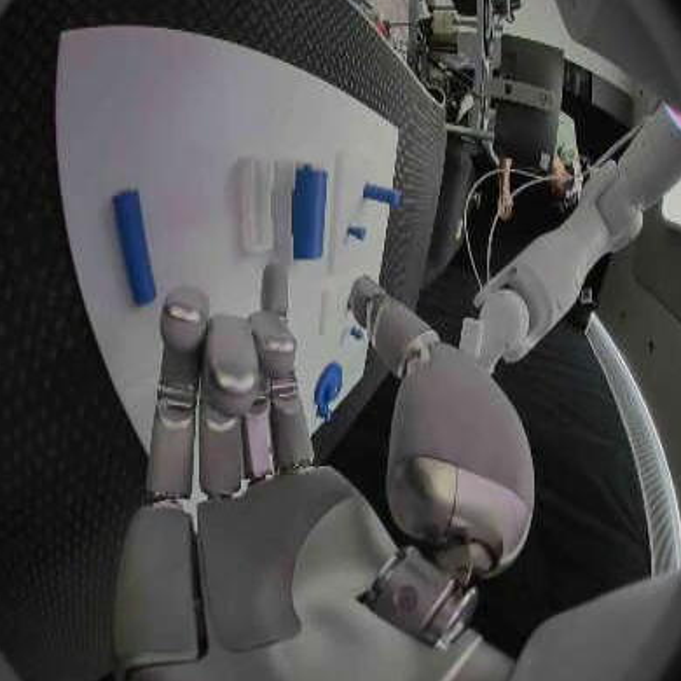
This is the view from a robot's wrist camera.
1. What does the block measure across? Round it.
~3cm
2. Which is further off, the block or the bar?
the block
